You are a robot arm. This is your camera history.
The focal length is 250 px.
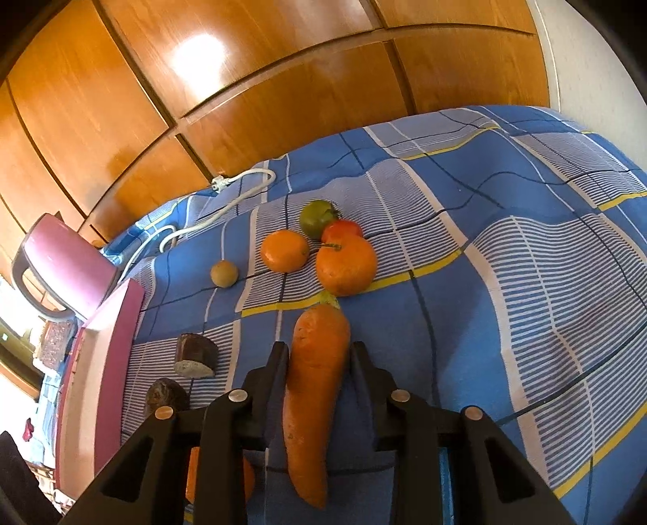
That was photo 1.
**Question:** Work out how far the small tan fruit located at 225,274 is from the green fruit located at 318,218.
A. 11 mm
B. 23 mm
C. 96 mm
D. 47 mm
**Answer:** C. 96 mm

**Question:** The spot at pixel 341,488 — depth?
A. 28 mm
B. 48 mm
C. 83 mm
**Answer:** C. 83 mm

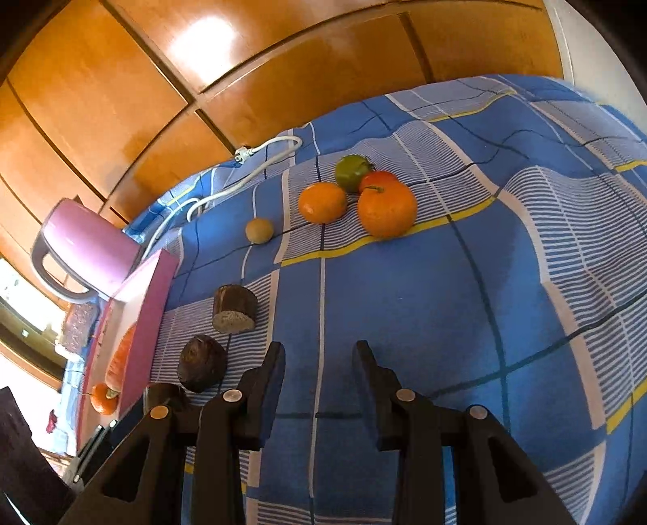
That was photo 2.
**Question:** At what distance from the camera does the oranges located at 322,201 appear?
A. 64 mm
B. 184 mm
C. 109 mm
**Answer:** B. 184 mm

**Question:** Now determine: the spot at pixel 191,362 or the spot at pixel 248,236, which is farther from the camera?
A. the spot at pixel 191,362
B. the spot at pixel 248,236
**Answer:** B. the spot at pixel 248,236

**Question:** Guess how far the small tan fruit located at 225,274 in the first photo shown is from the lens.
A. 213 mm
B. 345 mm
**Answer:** A. 213 mm

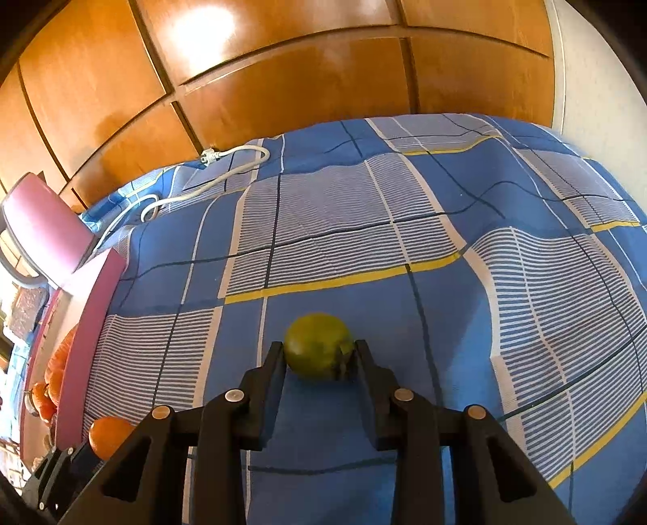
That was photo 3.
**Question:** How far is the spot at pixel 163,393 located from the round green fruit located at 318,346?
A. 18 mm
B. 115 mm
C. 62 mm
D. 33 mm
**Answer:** B. 115 mm

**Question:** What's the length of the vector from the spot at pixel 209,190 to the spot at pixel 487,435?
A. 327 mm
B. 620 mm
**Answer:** A. 327 mm

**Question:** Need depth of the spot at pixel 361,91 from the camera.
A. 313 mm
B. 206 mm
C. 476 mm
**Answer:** A. 313 mm

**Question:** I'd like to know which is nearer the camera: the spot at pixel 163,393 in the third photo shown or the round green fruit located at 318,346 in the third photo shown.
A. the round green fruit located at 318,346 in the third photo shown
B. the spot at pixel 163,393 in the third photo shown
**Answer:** A. the round green fruit located at 318,346 in the third photo shown

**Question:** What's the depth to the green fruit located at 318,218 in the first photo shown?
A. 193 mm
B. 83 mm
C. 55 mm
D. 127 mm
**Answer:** A. 193 mm

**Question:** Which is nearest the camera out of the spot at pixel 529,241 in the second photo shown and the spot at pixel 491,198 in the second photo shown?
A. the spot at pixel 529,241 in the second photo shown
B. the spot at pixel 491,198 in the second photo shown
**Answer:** A. the spot at pixel 529,241 in the second photo shown

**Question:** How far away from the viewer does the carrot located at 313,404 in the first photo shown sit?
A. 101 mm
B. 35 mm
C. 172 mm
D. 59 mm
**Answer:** A. 101 mm

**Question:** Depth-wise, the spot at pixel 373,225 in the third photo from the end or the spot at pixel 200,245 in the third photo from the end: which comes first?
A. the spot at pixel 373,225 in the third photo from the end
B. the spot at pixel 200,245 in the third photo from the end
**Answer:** A. the spot at pixel 373,225 in the third photo from the end

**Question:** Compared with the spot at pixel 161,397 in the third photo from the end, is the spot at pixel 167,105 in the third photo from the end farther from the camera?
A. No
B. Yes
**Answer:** B. Yes

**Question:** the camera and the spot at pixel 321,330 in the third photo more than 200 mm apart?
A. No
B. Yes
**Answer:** A. No

